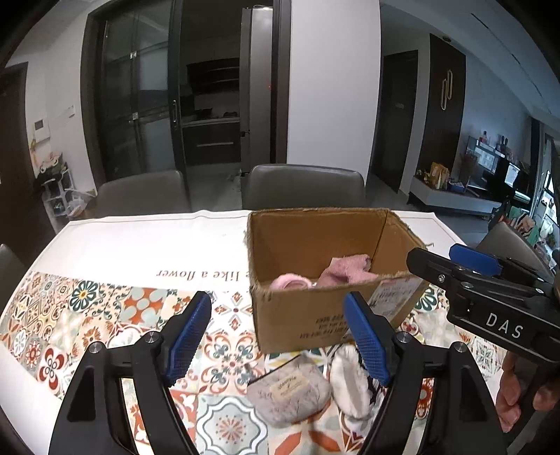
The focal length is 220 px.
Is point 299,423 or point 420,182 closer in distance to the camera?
point 299,423

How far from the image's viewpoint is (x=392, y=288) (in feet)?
0.699

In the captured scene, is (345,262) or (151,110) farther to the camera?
(151,110)

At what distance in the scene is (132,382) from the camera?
21.0 centimetres

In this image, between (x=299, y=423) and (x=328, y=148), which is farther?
(x=328, y=148)

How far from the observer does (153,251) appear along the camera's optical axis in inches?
17.98

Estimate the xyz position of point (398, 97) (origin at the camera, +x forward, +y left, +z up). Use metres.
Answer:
(2.208, -1.709, 1.999)

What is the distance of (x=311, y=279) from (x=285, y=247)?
0.095m

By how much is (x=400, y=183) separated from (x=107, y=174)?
11.036 ft

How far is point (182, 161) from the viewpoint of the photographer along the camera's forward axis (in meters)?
1.366

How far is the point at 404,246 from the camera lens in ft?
0.942

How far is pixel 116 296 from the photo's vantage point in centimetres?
33.6

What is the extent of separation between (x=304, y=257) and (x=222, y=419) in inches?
11.09

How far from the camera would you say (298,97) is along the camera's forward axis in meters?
1.091

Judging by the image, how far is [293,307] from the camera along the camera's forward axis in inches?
8.01

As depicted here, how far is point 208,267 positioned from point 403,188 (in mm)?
2853

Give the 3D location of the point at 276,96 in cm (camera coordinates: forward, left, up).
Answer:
(110.3, 0.5, 86.2)

